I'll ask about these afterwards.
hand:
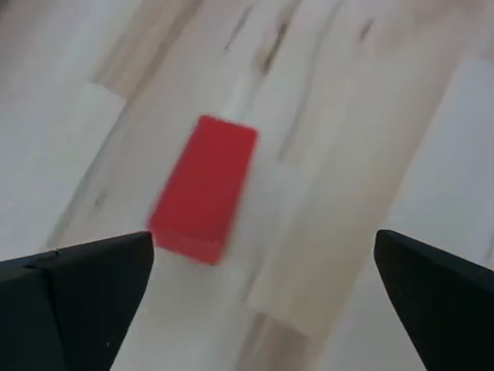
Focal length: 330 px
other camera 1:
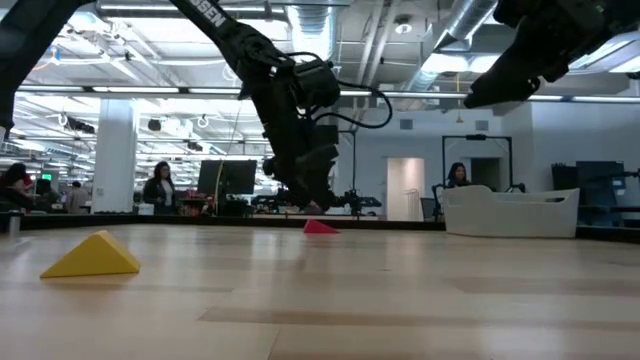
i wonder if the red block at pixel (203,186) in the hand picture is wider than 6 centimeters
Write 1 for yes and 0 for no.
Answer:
0
